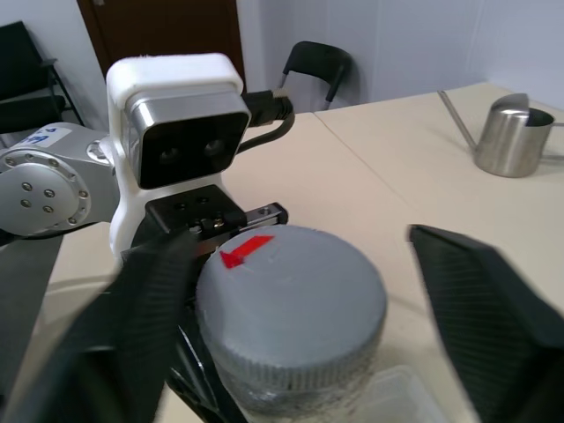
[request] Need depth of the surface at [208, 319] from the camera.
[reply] In this image, the depth of the surface at [208, 319] is roughly 0.082 m.
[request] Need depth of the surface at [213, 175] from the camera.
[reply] In this image, the depth of the surface at [213, 175] is roughly 0.162 m.
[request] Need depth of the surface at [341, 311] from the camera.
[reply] In this image, the depth of the surface at [341, 311] is roughly 0.079 m.
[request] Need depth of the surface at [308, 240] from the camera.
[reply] In this image, the depth of the surface at [308, 240] is roughly 0.099 m.
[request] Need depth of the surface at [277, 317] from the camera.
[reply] In this image, the depth of the surface at [277, 317] is roughly 0.078 m.
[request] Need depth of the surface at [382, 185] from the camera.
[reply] In this image, the depth of the surface at [382, 185] is roughly 0.464 m.
